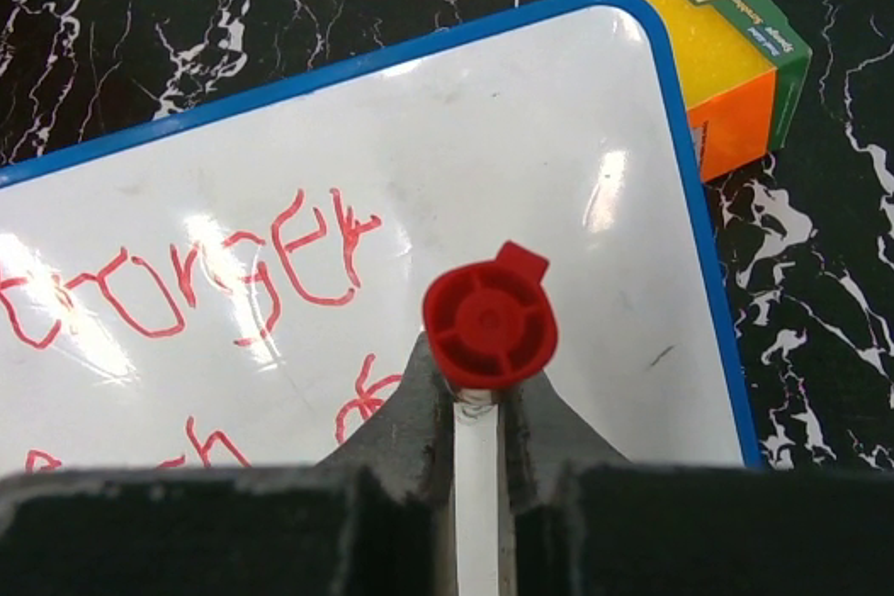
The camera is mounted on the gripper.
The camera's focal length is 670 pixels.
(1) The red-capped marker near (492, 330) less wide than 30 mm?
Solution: Yep.
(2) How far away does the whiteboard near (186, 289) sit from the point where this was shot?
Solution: 0.218 m.
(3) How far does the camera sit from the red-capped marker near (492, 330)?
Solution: 0.084 m.
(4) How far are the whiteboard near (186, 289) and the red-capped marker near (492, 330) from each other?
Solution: 0.167 m.
